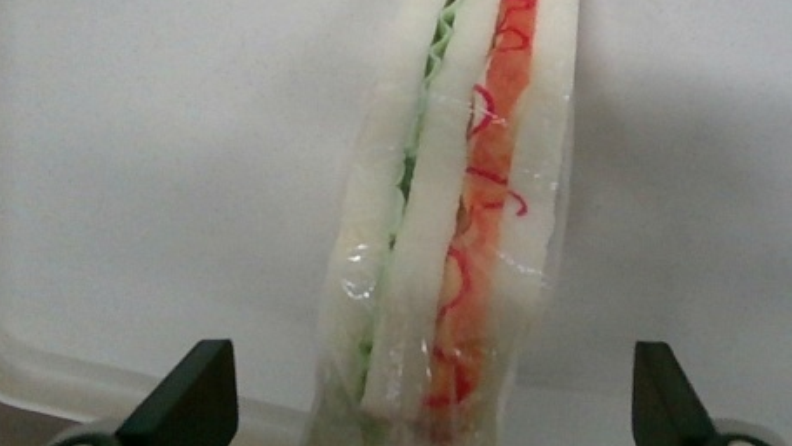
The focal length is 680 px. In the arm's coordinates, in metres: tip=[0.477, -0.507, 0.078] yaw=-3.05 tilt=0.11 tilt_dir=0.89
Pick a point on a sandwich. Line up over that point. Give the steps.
Sandwich: pixel (460, 213)
Spot straight below the gripper: (440, 350)
Error right in the picture ~ 0.007 m
Error up in the picture ~ 0.039 m
Picture right, in the arm's axes = (cos(yaw), sin(yaw)) = (cos(-3.05), sin(-3.05)) = (-0.996, -0.091)
Picture up, in the arm's axes = (-sin(yaw), cos(yaw)) = (0.091, -0.996)
Move = error right * picture right + error up * picture up = 0.007 * (-0.996, -0.091) + 0.039 * (0.091, -0.996) = (-0.003, -0.039) m
Target = tip + move = (0.477, -0.507) + (-0.003, -0.039) = (0.474, -0.546) m
Length of the move = sqrt((-0.003)**2 + (-0.039)**2) = 0.039 m
Lined up before the move (within 0.02 m)? 0.039 >= 0.02, so no
